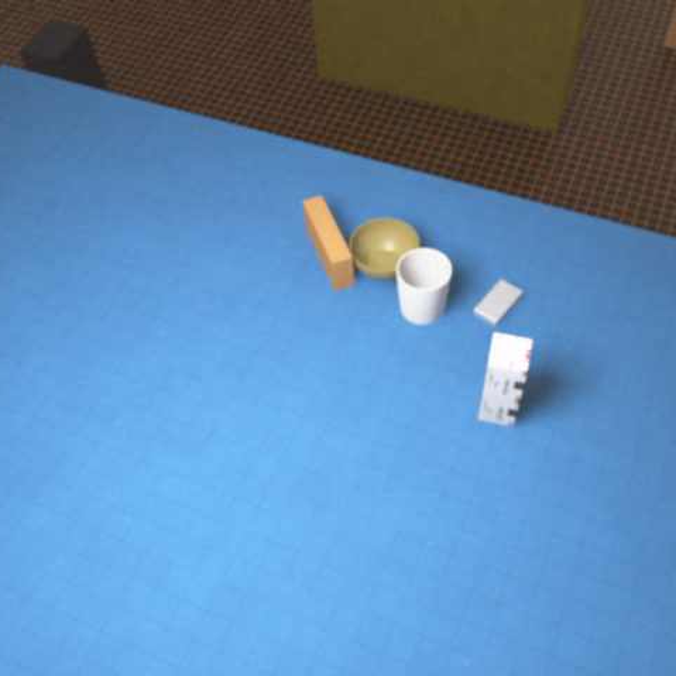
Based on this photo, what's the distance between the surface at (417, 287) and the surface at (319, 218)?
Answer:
6.2in
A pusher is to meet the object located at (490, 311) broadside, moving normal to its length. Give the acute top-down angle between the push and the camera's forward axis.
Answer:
50 degrees
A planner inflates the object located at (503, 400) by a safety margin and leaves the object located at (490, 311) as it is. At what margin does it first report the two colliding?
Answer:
3.7in
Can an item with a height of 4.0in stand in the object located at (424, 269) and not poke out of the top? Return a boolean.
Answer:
False
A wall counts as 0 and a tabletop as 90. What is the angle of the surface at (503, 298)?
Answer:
89 degrees
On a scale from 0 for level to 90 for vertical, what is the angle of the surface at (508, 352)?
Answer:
0 degrees
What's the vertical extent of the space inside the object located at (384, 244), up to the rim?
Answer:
1.6in
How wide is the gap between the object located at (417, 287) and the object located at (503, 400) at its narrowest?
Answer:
4.3in
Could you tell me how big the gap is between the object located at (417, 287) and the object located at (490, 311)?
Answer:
1.5in
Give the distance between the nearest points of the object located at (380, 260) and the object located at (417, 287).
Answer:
0.3in
